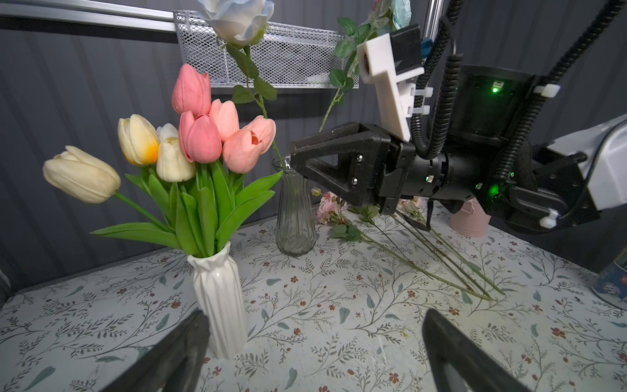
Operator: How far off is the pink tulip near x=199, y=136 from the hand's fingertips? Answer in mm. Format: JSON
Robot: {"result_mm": 176}
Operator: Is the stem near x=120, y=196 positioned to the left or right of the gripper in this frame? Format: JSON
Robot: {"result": "left"}
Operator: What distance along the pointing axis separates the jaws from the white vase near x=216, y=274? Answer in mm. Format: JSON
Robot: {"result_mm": 143}
